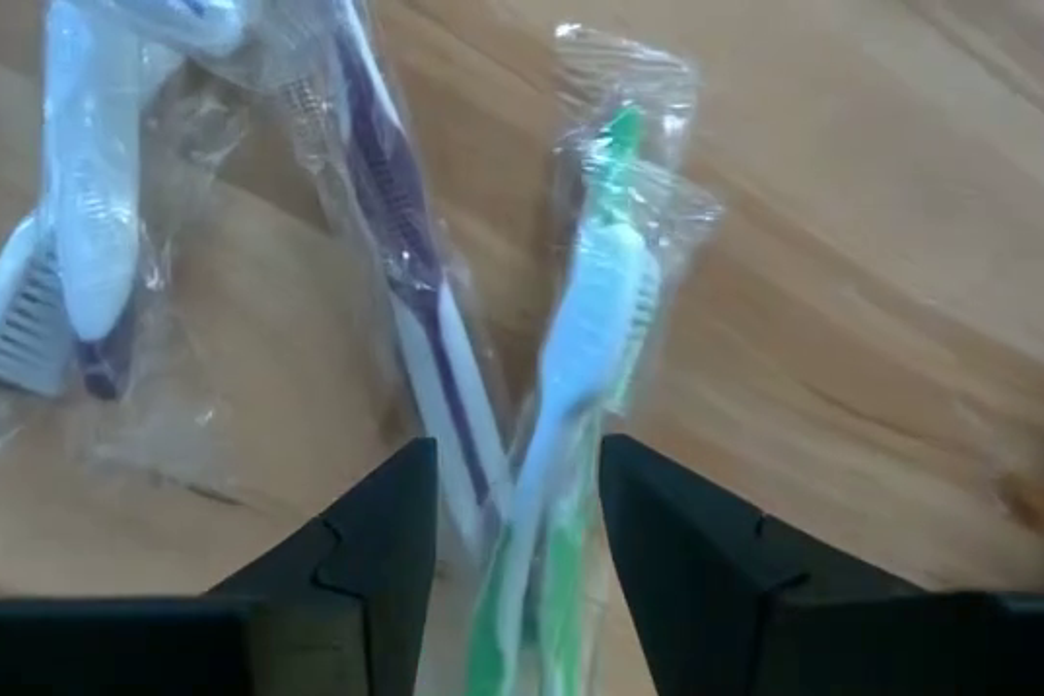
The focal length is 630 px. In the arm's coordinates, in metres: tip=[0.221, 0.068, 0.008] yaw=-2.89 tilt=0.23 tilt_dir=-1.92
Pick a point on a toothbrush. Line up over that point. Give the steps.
Toothbrush: at (601, 312)
Where the gripper would land: (523, 446)
Gap right in the image ≈ 0.014 m
Gap up in the image ≈ 0.024 m
Image right, in the arm's axes = (cos(yaw), sin(yaw)) = (cos(-2.89), sin(-2.89)) = (-0.969, -0.249)
Image up, in the arm's axes = (-sin(yaw), cos(yaw)) = (0.249, -0.969)
Move = gap right * image right + gap up * image up = 0.014 * (-0.969, -0.249) + 0.024 * (0.249, -0.969) = (-0.008, -0.027) m
Goal = tip + move = (0.221, 0.068) + (-0.008, -0.027) = (0.213, 0.041) m
Length of the move = sqrt((-0.008)^2 + (-0.027)^2) = 0.028 m
Lined up to begin with (within 0.02 m)? 0.028 >= 0.02, so no
